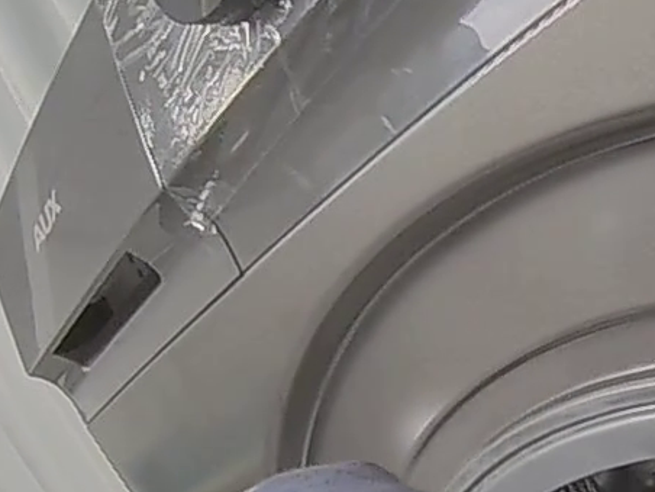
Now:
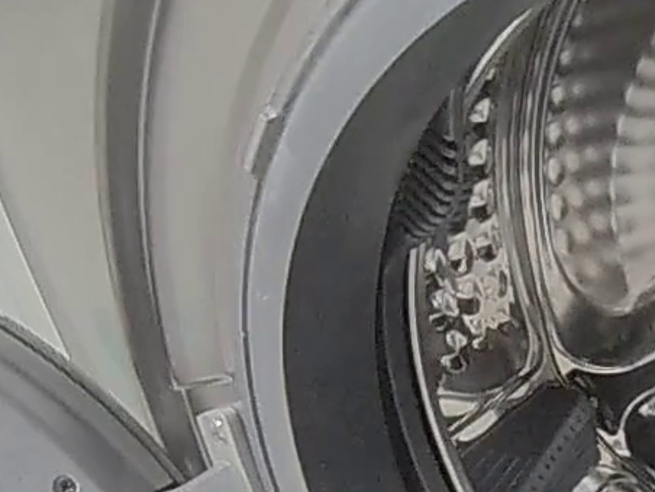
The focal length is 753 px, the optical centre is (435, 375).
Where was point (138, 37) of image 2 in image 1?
[296, 440]
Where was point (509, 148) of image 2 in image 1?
hidden
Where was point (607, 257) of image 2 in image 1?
hidden
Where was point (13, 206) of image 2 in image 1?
out of view
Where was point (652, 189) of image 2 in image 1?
out of view
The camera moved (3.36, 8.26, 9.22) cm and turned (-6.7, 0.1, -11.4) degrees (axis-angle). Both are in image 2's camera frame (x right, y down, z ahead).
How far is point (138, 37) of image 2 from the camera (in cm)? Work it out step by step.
In image 1: (296, 440)
Lens distortion: too large to triangulate
Estimated depth ≈ 20.9 cm
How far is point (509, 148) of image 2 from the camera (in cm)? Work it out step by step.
In image 1: hidden, so can't triangulate
Estimated depth ≈ 47.8 cm
